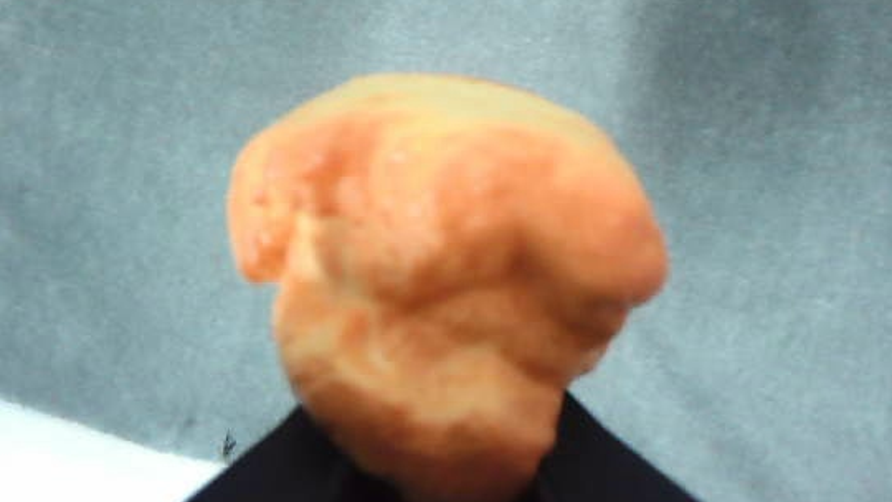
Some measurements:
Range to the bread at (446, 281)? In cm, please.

The depth is 7.2 centimeters.

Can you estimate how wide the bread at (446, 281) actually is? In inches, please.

Somewhere near 1.8 inches.

